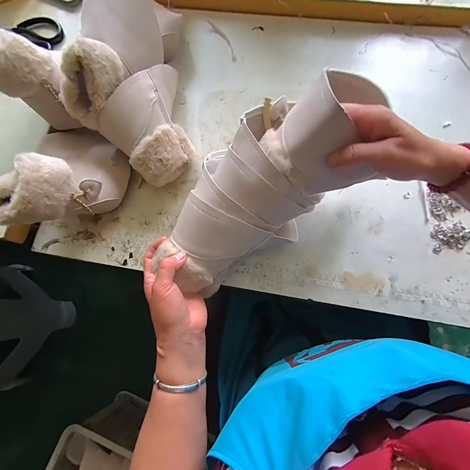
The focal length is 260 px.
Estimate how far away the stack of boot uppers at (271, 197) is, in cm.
33.4
